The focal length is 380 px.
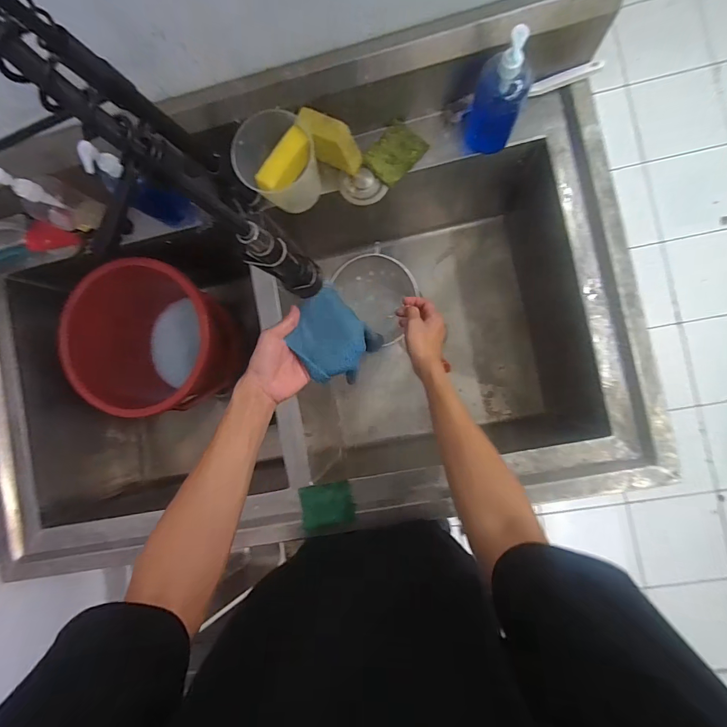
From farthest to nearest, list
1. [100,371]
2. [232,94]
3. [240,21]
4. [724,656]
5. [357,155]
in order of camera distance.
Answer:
[724,656], [100,371], [357,155], [232,94], [240,21]

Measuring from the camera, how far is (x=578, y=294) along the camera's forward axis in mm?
615

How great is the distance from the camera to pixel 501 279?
905 mm

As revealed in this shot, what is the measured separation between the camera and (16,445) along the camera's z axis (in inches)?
29.54

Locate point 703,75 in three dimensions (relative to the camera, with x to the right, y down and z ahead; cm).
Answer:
(125.6, -106.4, 140.7)

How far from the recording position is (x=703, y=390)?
1.571 m

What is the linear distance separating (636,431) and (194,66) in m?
0.835

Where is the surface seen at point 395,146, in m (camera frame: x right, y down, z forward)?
(0.055, -0.369, 0.653)

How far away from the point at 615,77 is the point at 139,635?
2052mm

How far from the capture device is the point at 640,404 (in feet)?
1.931

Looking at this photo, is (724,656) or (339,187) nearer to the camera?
(339,187)

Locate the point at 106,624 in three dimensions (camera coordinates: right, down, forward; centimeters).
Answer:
(-21.7, 22.1, 32.6)

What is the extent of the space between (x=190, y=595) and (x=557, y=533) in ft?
5.275

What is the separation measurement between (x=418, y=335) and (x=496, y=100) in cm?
35.1

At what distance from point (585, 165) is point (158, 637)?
0.825m

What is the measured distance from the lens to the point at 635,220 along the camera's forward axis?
1.496 m

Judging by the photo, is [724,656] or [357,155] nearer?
[357,155]

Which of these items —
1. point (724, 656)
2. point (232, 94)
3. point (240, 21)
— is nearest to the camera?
point (240, 21)

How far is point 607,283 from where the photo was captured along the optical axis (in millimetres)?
598

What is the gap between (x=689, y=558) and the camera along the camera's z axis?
138.2 centimetres

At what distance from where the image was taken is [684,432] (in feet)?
4.532

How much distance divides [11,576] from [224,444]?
634 mm

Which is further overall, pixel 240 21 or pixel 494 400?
pixel 494 400
